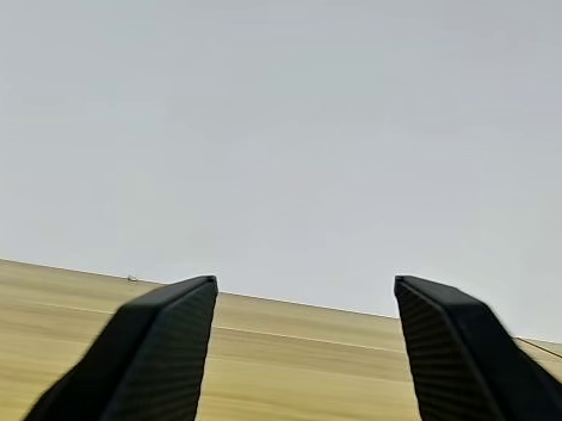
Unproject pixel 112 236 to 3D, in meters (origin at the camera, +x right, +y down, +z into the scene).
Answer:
(-0.310, 0.051, 0.694)

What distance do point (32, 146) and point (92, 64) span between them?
176mm

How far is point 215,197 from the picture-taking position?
0.691 meters

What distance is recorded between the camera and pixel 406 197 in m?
0.690

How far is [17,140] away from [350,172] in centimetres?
59.0

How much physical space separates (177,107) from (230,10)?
19.2 centimetres

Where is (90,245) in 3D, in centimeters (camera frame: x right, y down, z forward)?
(-35.3, 6.7, 70.0)

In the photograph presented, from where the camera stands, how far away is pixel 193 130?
2.248ft

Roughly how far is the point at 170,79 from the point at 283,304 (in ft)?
1.486

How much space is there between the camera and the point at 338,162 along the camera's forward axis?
2.259ft

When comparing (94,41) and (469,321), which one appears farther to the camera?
(94,41)

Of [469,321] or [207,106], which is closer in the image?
[469,321]

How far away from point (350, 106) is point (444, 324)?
2.180ft

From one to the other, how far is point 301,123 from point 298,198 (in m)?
0.137

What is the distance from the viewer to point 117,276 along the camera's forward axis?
703 mm

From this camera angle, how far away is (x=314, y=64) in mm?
686

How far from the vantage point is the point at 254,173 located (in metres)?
0.690

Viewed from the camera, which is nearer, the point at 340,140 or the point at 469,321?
the point at 469,321

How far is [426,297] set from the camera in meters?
0.074

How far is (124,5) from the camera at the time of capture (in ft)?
2.216

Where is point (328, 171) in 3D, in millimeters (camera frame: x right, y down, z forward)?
(91, -73, 689)
